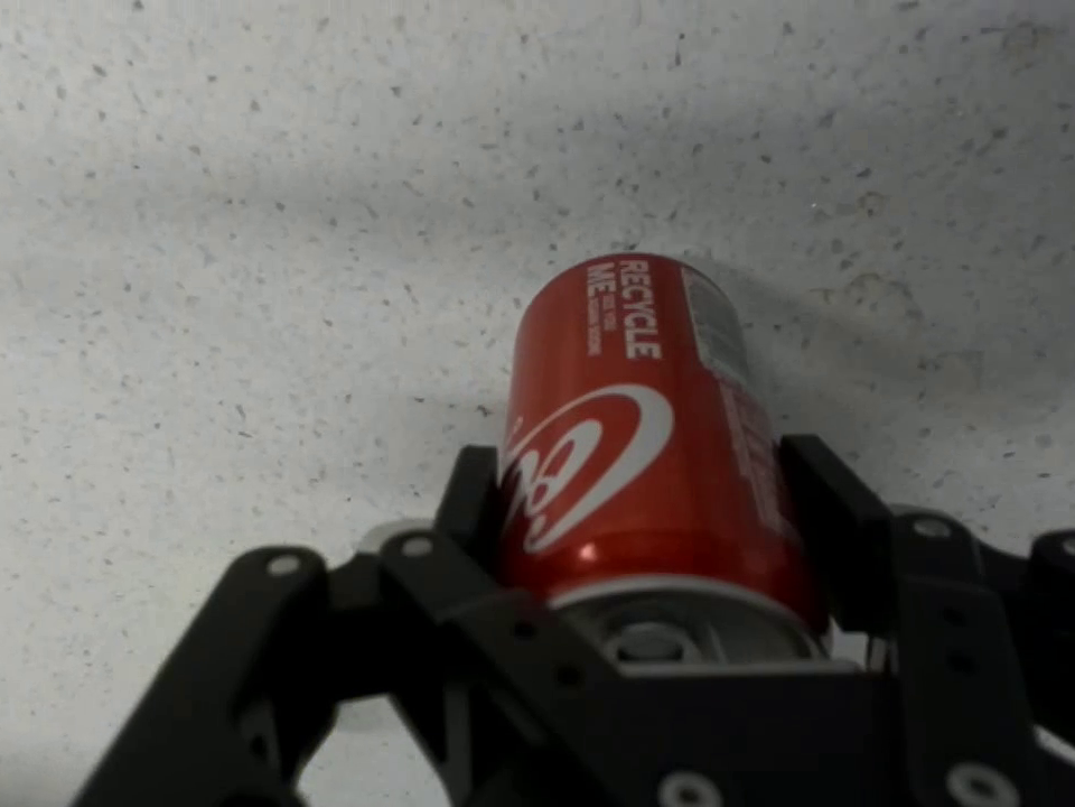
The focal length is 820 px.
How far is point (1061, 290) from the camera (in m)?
0.201
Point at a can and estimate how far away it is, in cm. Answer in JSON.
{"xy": [650, 541], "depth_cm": 12.4}
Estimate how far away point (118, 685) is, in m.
0.336
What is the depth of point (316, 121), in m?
0.201
